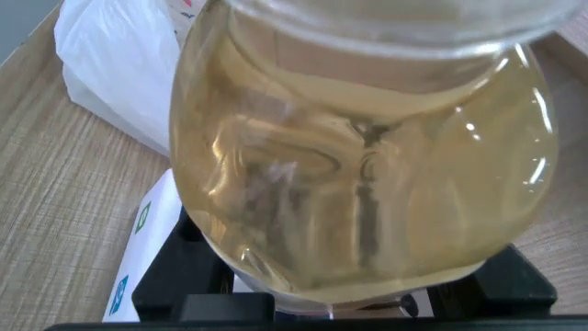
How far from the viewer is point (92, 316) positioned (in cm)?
16.0

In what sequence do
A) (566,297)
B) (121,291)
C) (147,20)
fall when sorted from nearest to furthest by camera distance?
(121,291) < (147,20) < (566,297)

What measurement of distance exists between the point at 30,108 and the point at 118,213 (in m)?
0.094

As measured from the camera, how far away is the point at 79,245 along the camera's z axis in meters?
0.174

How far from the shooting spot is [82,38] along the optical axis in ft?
0.652

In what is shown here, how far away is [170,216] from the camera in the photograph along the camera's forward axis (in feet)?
0.517

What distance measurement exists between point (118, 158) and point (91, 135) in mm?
25

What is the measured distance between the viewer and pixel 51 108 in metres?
0.209

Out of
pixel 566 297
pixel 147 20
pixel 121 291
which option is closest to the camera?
pixel 121 291

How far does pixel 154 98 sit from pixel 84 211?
3.28 inches

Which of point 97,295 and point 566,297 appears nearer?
point 97,295

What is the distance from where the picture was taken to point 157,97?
0.200 meters

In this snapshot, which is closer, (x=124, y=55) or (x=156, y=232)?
(x=156, y=232)

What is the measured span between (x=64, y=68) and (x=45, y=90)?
22 mm

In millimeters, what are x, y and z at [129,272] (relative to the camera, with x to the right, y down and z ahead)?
(-84, 55, 152)

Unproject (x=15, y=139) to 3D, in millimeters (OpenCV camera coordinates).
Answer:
(-173, -15, 185)

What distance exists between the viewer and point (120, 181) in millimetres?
209

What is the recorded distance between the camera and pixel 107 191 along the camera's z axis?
0.200m

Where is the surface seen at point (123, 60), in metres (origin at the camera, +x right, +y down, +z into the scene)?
(-0.111, -0.068, 0.194)

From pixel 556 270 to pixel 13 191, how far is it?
0.439 meters

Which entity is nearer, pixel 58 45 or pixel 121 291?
pixel 121 291

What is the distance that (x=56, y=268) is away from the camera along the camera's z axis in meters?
0.162

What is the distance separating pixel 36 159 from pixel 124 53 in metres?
0.086
